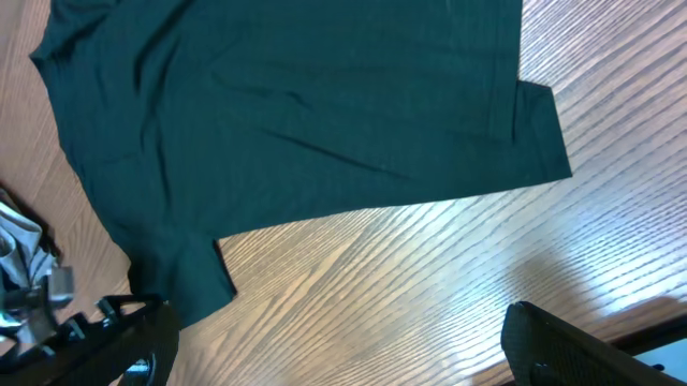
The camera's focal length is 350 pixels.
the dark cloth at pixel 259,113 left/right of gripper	Left.
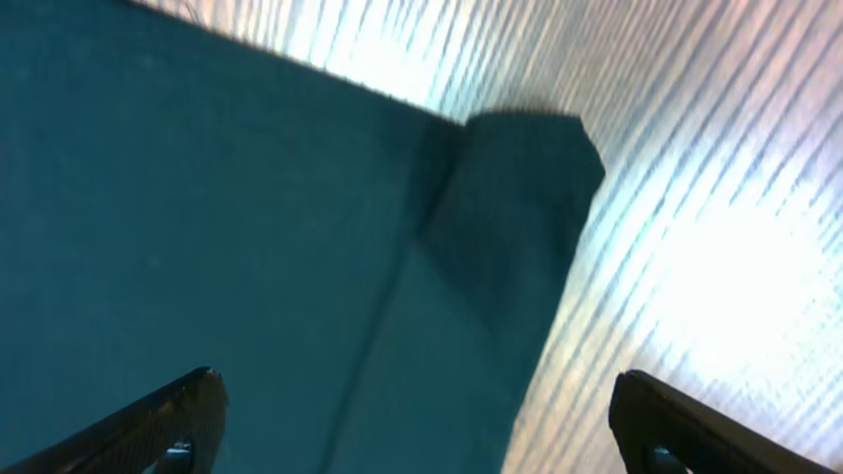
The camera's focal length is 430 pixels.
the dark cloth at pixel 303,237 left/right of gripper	Left.
